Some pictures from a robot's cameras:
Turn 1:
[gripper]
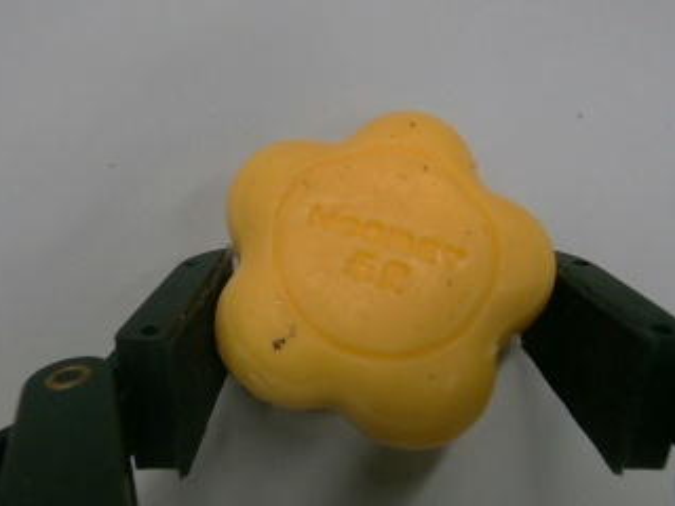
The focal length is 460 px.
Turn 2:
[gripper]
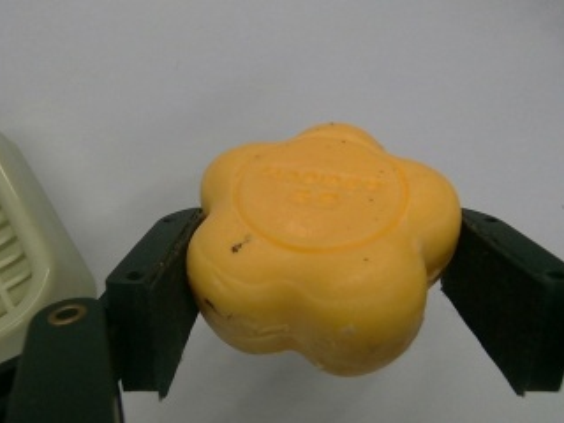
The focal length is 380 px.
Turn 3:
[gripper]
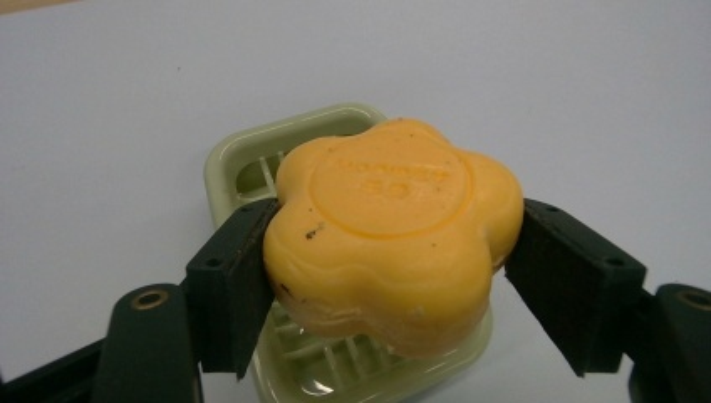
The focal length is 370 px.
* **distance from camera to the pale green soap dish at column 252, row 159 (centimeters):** 16.6
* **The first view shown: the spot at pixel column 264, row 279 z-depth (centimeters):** 7.2
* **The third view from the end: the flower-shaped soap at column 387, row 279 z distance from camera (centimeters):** 7.0
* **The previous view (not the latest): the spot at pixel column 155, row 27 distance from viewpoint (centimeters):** 23.7
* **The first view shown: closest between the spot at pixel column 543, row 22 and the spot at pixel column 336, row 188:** spot at pixel column 336, row 188
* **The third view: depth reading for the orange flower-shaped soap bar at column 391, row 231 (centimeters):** 7.1
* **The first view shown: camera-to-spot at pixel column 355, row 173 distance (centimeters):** 7.5
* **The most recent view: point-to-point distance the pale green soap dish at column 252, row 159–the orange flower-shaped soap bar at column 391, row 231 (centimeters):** 11.2
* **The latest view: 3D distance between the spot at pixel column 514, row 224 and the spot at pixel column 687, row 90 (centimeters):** 23.8
